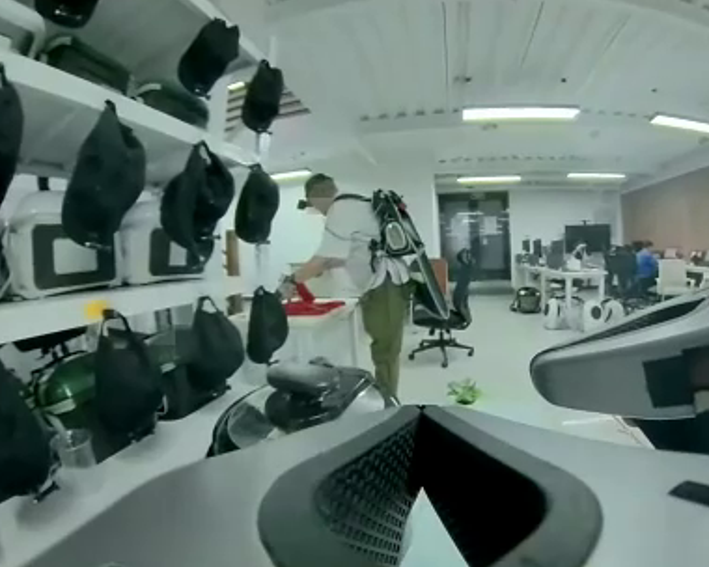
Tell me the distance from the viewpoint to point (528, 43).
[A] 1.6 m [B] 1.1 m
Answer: A
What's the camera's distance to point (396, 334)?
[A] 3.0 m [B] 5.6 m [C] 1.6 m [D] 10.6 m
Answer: C
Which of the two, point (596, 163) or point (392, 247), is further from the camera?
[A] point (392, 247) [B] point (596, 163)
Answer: B
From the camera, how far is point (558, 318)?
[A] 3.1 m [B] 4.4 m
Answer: A
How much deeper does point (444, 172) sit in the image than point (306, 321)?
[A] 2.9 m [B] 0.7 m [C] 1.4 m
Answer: A
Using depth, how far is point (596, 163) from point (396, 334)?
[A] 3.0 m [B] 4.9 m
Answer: B
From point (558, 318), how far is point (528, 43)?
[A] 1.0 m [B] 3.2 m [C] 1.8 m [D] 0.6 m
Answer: B
